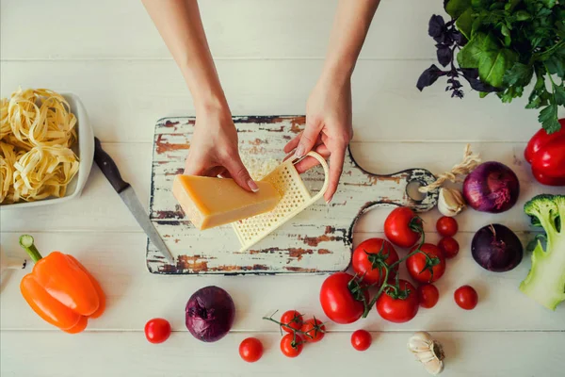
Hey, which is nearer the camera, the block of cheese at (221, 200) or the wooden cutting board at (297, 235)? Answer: The block of cheese
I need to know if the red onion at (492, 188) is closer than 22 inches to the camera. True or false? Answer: False
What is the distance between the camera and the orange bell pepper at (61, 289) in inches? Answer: Roughly 33.1 inches
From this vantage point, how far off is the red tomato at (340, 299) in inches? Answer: Roughly 32.7 inches
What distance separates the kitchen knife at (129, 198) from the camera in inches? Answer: Roughly 35.6 inches
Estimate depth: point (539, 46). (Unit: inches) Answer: Roughly 30.3 inches
